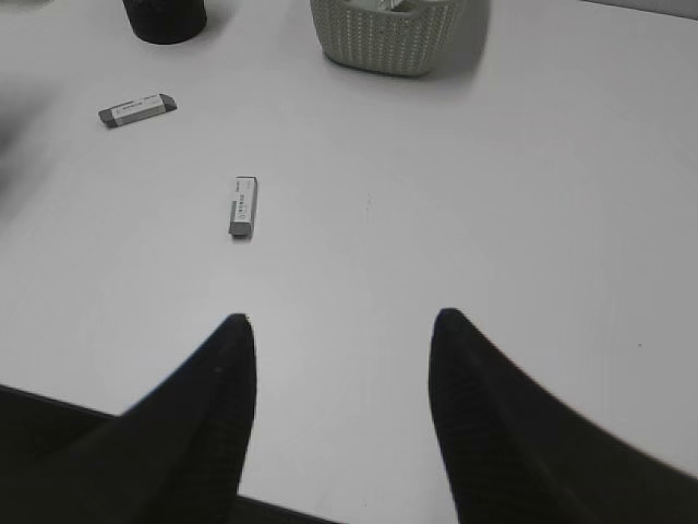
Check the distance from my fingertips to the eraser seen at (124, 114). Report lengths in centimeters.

roughly 42 cm

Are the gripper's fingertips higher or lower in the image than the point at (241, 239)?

lower

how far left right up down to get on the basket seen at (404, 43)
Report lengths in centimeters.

right by 6 cm; up by 4 cm

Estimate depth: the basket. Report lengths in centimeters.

roughly 48 cm

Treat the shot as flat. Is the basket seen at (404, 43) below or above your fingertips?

above

